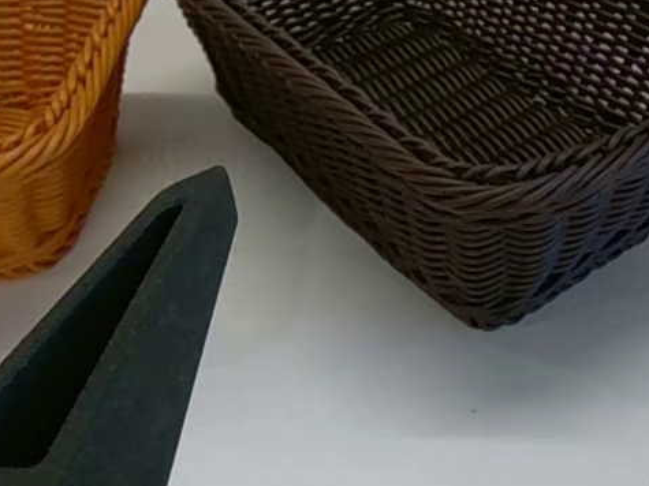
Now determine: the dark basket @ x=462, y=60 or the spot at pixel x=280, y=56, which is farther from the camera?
dark basket @ x=462, y=60

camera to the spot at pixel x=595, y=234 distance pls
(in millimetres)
364

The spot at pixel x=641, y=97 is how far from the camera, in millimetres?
449

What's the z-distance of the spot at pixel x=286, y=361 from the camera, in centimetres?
39.2

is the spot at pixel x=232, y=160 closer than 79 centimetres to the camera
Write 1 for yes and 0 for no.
1

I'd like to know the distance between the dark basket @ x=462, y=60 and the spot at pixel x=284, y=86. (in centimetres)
18.9

